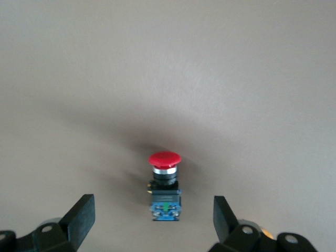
How far forward is the button @ (165,184), measured from the fingertips along where the gripper points? Answer in a sentence.
=> Ignoring sideways offset, the button @ (165,184) is ahead of the fingertips along the approach axis by 0.075 m.
Tell me the sideways distance I'd have to cover to line up with the button @ (165,184). Answer in a sentence.
=> To be in line with the button @ (165,184), the fingertips should slide 0.007 m to the right.
